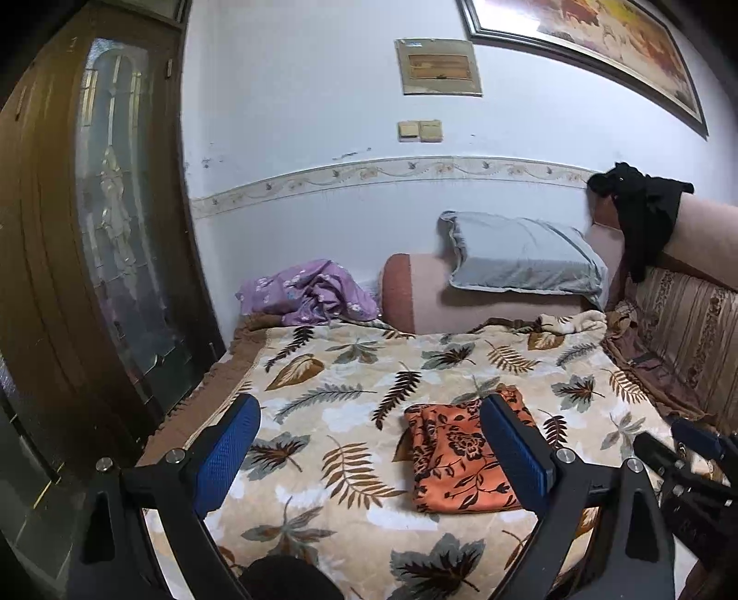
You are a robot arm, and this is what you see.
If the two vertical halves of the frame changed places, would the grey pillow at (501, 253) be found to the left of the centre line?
yes
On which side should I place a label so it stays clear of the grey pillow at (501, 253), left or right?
left
